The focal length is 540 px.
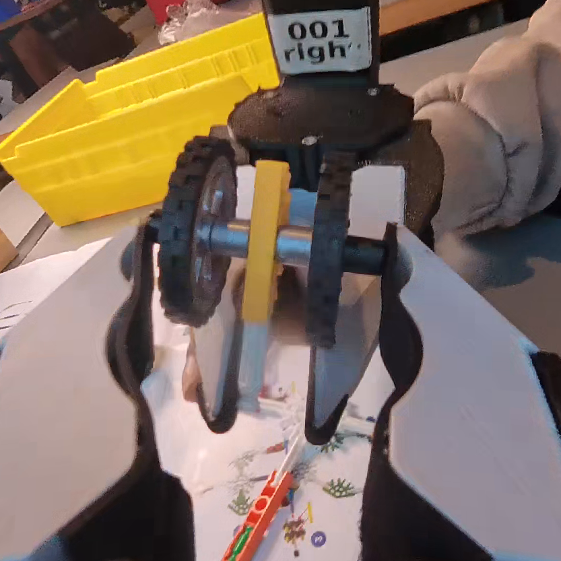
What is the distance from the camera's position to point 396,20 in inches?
25.01

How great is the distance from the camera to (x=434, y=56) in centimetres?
62.5

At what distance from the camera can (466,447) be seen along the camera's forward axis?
0.248 feet

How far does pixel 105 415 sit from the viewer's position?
0.079m

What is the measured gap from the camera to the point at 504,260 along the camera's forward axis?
329 mm

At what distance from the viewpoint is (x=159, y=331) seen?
39.1cm

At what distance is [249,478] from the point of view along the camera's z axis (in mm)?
270

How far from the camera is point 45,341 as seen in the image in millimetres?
93

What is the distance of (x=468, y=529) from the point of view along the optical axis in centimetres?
6.5
